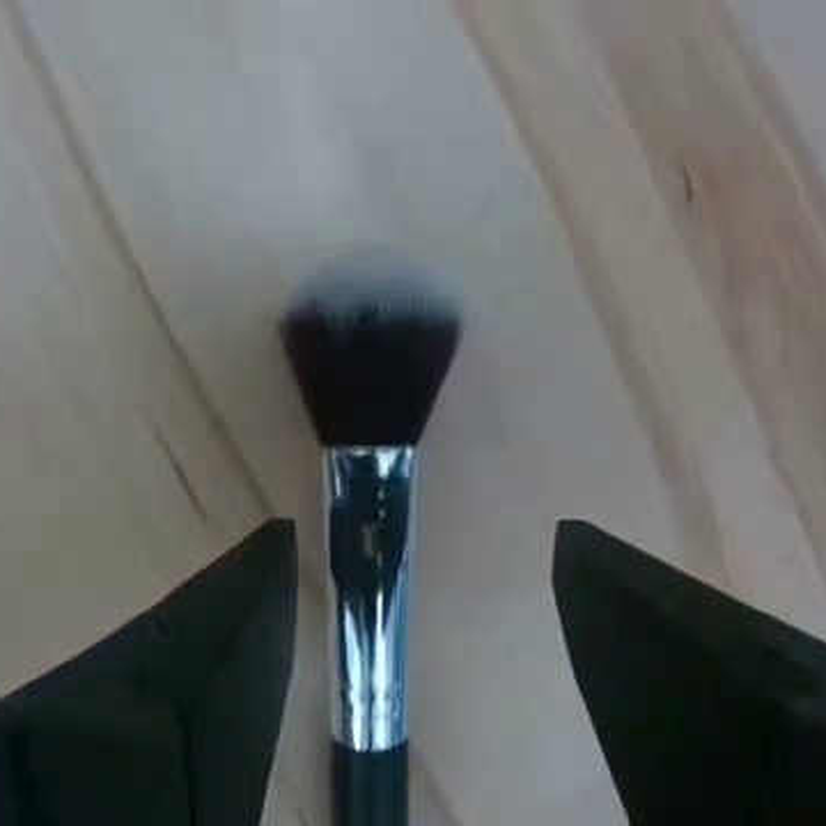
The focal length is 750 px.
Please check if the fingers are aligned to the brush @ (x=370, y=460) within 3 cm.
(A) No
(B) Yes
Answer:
(B)
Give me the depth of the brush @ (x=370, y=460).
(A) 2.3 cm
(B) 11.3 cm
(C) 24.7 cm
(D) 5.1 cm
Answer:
(B)
